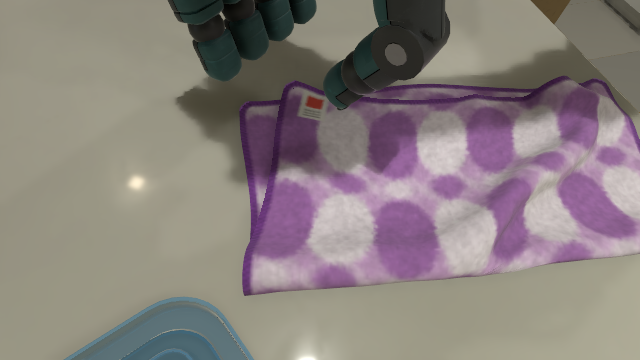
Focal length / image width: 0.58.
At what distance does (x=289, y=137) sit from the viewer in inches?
11.29

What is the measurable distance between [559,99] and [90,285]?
368 mm

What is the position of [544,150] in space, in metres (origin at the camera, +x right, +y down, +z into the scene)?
(0.171, -0.022, 0.286)

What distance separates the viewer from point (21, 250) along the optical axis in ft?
0.763

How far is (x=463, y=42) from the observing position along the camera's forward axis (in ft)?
1.229

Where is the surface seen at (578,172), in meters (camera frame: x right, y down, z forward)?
(0.199, -0.006, 0.289)

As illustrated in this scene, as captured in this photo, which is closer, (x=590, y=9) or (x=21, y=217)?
(x=21, y=217)

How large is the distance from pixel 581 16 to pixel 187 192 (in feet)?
8.846

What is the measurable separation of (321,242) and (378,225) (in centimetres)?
4.2

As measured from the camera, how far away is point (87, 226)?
24.4 centimetres

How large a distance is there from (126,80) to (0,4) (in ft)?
0.543

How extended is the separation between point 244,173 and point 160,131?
0.250ft

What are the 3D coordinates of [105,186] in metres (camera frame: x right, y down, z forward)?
(-0.149, 0.005, 0.260)

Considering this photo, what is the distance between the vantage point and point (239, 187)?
0.268m

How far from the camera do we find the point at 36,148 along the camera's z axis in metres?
0.272

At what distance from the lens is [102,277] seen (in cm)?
22.8

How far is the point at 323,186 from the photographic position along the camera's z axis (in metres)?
0.266

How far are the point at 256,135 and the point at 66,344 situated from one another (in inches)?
6.88

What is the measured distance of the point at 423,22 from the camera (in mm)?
181

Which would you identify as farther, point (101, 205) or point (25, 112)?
point (25, 112)

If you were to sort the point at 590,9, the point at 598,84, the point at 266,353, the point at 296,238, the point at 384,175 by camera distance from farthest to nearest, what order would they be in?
the point at 590,9, the point at 598,84, the point at 384,175, the point at 296,238, the point at 266,353

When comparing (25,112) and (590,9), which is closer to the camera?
(25,112)

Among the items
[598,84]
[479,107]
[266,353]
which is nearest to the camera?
[266,353]
